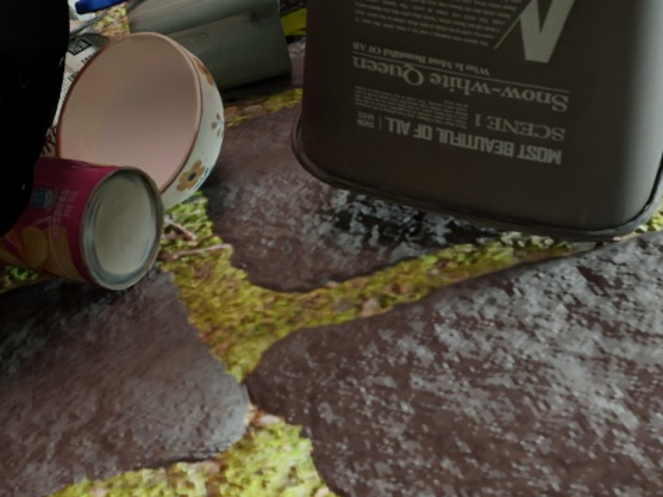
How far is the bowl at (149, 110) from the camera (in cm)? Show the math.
Edges: (72, 80), (220, 151)
Physical size: about 10.2 cm
Size in pixels = sqrt((220 - 72)^2 + (151 - 80)^2) = 164 px
Focal length: about 1280 px
Depth = focal length * physical size / size in pixels = 1280 * 10.2 / 164 = 79.6 cm
